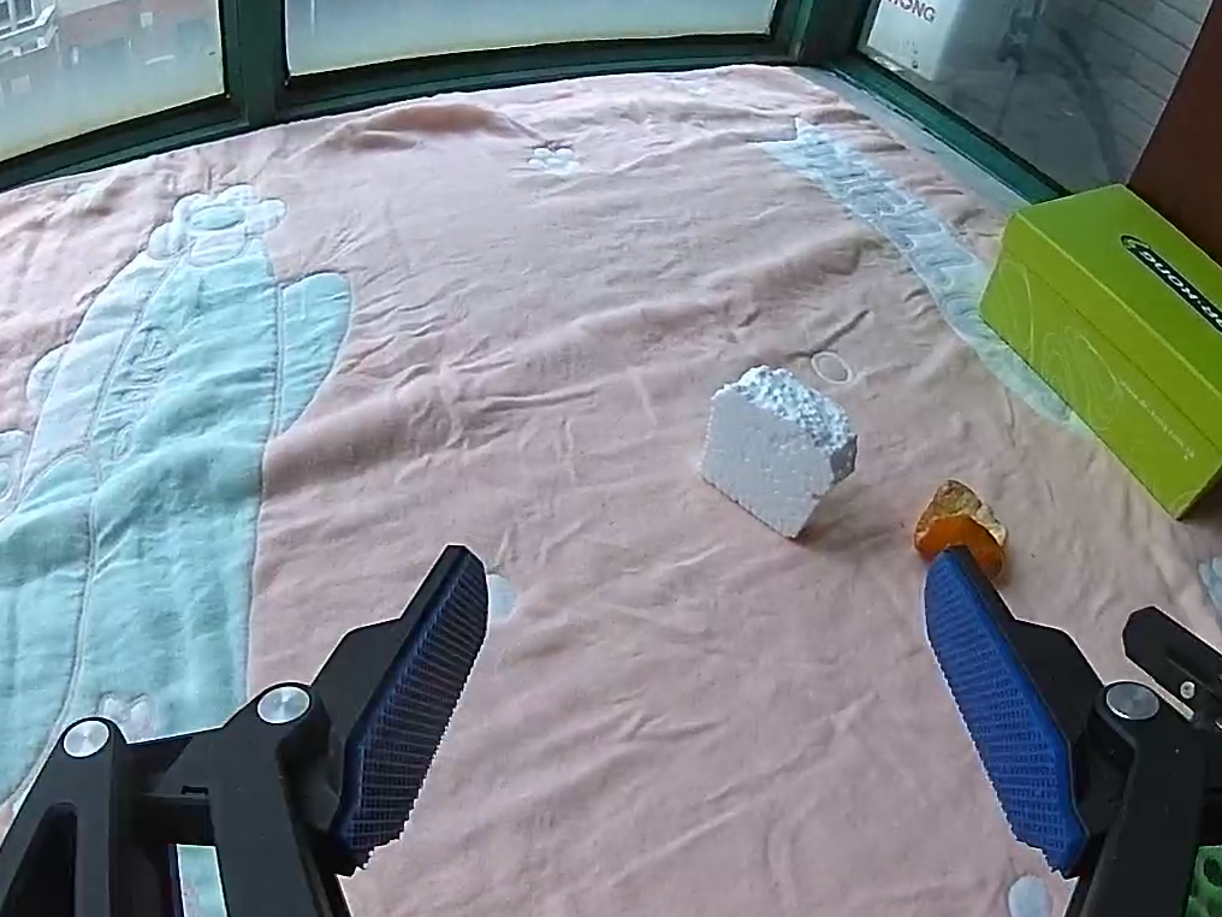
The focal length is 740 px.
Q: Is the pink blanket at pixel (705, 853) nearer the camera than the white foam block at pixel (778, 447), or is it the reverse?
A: The pink blanket.
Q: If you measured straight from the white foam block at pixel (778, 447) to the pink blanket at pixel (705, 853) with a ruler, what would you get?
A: 16.7 cm.
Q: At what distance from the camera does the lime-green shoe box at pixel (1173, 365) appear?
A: 36.3 cm.
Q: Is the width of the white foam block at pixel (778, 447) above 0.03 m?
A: Yes.
